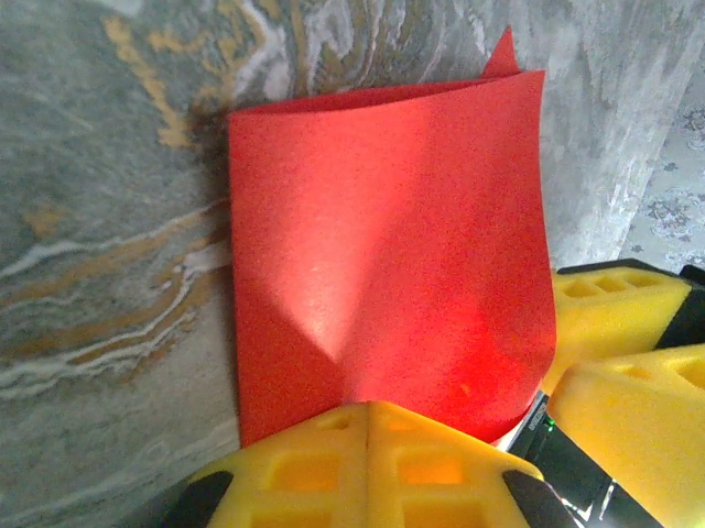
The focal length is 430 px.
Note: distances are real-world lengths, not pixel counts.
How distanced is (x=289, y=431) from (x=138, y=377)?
0.109ft

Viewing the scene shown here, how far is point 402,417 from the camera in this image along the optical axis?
8.1cm

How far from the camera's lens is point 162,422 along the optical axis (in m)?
0.055

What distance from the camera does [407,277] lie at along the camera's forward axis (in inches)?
3.28

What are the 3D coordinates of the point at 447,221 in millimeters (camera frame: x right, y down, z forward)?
(18, -9, 87)

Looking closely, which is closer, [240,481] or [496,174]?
[240,481]

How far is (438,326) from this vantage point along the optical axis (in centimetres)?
9.9

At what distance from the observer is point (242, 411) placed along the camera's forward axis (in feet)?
0.218

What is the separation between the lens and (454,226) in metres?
0.089

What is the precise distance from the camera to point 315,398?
76mm

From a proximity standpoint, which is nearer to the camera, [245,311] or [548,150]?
[245,311]

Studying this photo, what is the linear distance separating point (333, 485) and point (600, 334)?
10.2 centimetres

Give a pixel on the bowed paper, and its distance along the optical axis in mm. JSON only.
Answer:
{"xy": [386, 242], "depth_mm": 74}

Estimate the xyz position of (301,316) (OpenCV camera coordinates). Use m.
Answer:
(-0.009, 0.008, 0.065)

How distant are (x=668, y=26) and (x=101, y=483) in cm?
32.0

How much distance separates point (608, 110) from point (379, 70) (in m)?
0.180

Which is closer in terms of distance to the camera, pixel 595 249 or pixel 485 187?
pixel 485 187

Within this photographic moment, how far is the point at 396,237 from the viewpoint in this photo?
2.99 inches
